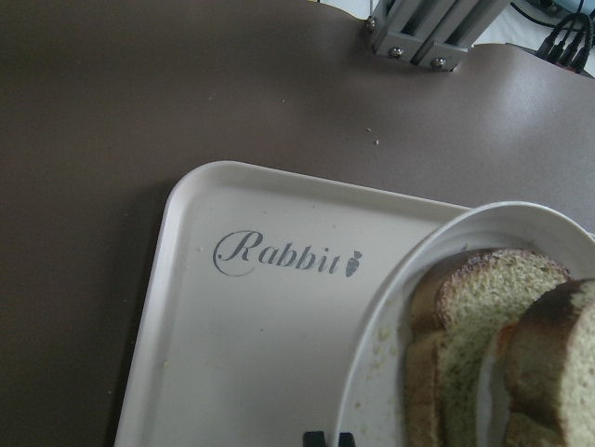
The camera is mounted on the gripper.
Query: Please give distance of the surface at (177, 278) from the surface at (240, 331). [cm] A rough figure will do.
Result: 4
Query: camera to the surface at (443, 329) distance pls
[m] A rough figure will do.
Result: 0.17
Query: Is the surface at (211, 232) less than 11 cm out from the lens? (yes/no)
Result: no
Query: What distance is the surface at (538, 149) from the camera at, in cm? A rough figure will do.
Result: 33
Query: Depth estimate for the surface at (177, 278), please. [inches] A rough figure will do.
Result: 9
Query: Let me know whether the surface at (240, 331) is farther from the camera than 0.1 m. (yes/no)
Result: yes
